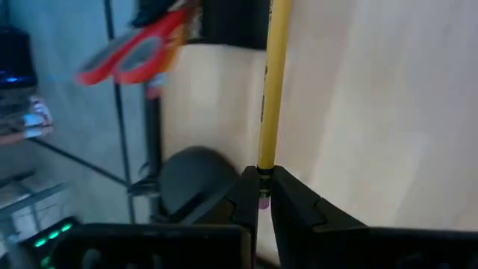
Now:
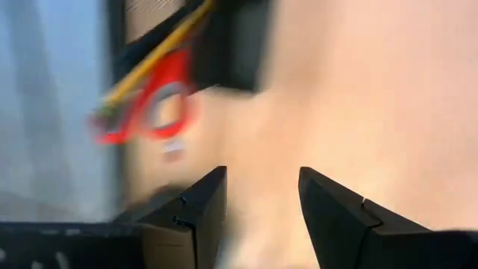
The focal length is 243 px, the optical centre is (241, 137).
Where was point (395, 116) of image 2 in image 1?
[428, 80]
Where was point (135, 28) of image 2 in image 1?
out of view
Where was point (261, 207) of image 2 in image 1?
hidden
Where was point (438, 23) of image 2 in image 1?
out of view
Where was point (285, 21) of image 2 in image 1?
out of view
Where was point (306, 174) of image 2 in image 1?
on the gripper
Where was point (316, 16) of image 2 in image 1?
out of view
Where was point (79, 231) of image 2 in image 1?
on the gripper
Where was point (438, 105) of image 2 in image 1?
out of view
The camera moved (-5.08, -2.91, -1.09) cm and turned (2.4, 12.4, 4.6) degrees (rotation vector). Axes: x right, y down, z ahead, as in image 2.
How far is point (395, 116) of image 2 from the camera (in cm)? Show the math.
In image 1: (428, 80)
Lens distortion: small
Corrected for the turn = (428, 80) rotated by (-2.4, -12.4, -4.6) degrees = (350, 86)
Parallax in x = 350 - 395 = -45 px
Pixels from centre = 350 - 241 = 109 px
Depth = (focal length * move right - pixels from centre * move ahead) / parallax = (243 * (-5.08) - 109 * (-1.09)) / (-45) = (-1234.44 - (-118.81)) / (-45) = -1115.63 / (-45) = 24.8 cm
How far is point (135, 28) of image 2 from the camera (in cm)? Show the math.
In image 1: out of view, so can't triangulate
Estimated depth: about 28.9 cm
